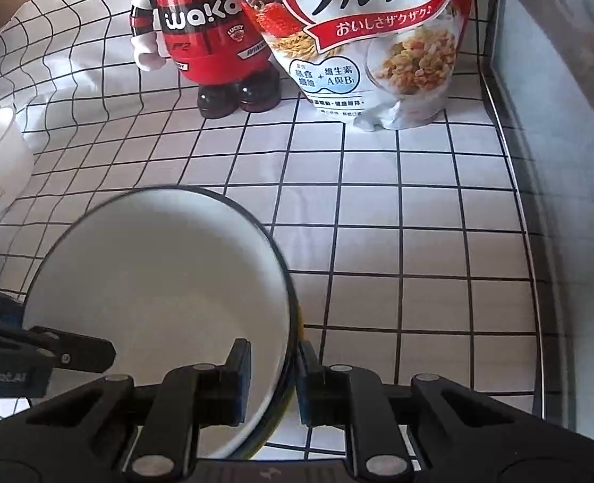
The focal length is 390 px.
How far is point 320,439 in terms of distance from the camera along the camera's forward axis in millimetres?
212

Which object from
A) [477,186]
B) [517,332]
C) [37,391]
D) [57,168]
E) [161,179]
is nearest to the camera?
[37,391]

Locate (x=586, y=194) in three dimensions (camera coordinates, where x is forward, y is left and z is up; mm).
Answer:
(164, -150, 25)

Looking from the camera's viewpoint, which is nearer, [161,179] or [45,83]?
[161,179]

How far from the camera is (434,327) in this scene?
238 millimetres

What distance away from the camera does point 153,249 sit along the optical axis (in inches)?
6.28

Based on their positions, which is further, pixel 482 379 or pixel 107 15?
pixel 107 15

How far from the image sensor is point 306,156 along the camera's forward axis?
1.110 feet

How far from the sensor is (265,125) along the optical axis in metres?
0.371

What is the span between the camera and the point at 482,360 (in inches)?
8.66

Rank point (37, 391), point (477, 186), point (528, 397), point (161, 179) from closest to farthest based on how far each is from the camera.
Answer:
point (37, 391)
point (528, 397)
point (477, 186)
point (161, 179)

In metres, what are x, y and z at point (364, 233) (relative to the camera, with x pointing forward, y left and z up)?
(0.285, -0.049, 0.006)

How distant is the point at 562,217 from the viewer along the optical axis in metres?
0.195

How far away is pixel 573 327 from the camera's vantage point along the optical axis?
0.169 meters

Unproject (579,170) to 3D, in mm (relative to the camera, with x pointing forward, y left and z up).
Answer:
(171, -152, 39)

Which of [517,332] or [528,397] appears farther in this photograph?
[517,332]

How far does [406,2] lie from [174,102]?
11.08 inches

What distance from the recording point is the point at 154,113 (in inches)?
16.57

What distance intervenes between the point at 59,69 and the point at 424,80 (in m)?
0.434

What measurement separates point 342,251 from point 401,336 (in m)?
0.074

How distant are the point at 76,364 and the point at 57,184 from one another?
0.317 metres

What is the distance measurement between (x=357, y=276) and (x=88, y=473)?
0.764 ft
